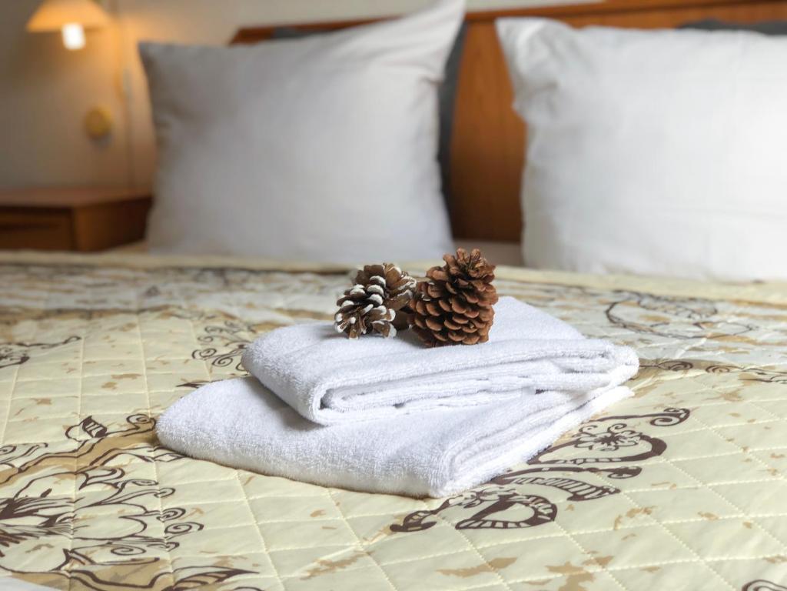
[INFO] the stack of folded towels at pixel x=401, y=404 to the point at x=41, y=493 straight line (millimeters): 245
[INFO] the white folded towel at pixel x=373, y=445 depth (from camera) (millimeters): 894
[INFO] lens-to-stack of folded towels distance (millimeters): 936
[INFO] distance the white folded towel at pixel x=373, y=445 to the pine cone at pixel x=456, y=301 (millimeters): 141
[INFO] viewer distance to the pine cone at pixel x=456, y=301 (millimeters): 984
